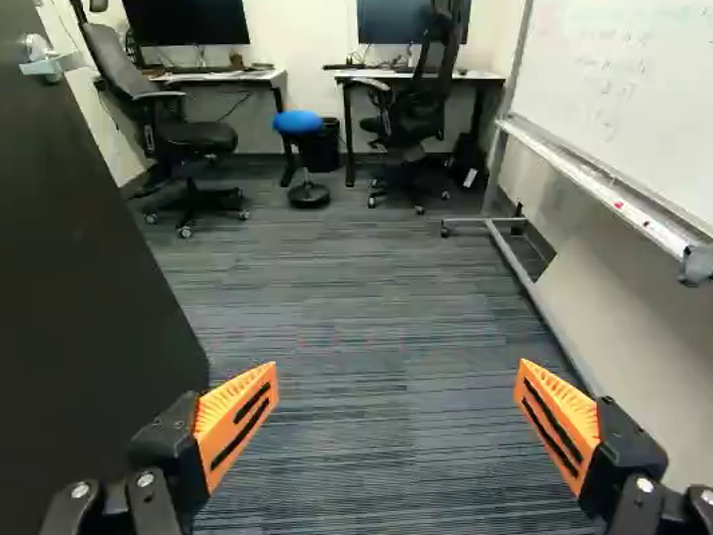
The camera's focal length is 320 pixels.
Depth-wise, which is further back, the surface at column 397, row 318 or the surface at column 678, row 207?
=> surface at column 397, row 318
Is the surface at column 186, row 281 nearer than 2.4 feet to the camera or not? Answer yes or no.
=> No
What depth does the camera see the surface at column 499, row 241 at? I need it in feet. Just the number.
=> 5.7
